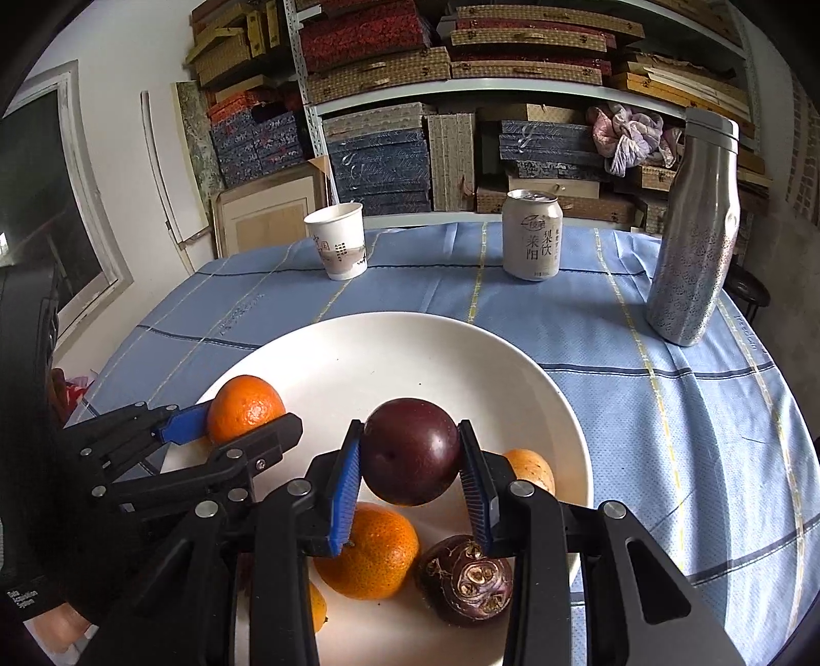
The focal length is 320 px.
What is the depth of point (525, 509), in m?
0.067
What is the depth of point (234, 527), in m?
0.061
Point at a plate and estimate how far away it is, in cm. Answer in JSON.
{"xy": [331, 371], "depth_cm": 23.8}
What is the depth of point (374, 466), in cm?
10.0
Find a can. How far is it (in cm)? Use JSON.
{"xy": [531, 216], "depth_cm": 27.2}
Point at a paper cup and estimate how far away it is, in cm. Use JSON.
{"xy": [334, 227], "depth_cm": 33.1}
